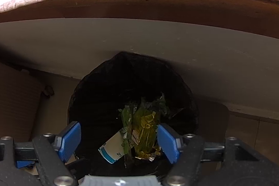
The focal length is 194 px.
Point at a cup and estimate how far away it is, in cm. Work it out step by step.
Pixel: (114, 147)
Edges: (108, 139), (122, 156)
Span in pixels = √((122 − 108)² + (156 − 139)²) = 22 px
Physical span ≈ 5.7 cm
Depth = focal length × physical span / span in pixels = 194 × 5.7 / 22 = 50.3 cm
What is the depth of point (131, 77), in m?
0.447
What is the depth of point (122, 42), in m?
0.349
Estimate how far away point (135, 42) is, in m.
0.333
